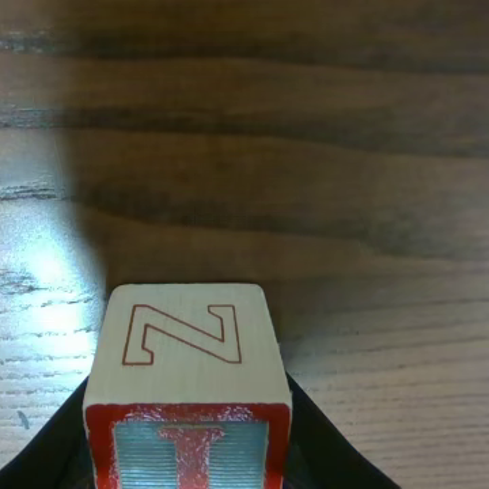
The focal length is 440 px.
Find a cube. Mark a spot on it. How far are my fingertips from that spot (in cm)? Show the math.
Where the fingertips would meet: pixel (179, 404), depth ≈ 9.5 cm
Cube: pixel (186, 408), depth ≈ 6.3 cm
Ahead = object depth − fingertip depth = 6.3 − 9.5 = -3.2 cm
Right of the fingertips ≈ 0.1 cm
Down from the fingertips ≈ -1.1 cm
Straight-line distance = √(ahead² + right² + down²) = √((-3.2)² + 0.1² + (-1.1)²) = 3.4 cm
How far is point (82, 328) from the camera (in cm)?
9.4
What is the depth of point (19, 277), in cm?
8.8
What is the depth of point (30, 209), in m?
0.081
